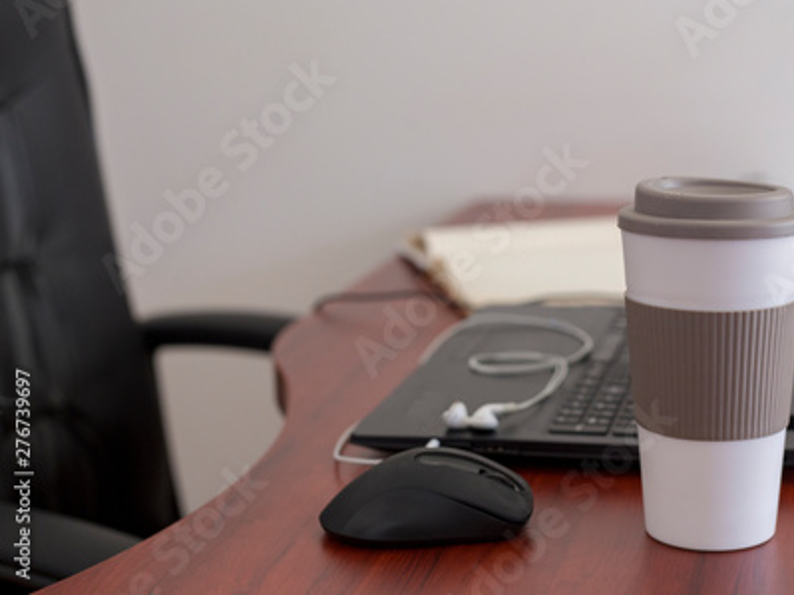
**Question:** Let me know the depth of the open notebook at (522, 261). I need it in cm.
**Answer:** 134.6

**Question:** So how far away from us is the ribbed brown cup sleeve at (713, 371) in this picture (cm)?
**Answer:** 75.8

**Question:** distance the laptop at (607, 365) and the open notebook at (522, 261)
I need it in cm.
**Answer:** 33.3

**Question:** Which is the far one, the black computer mouse at (430, 502) or the laptop at (607, 365)?
**Answer:** laptop

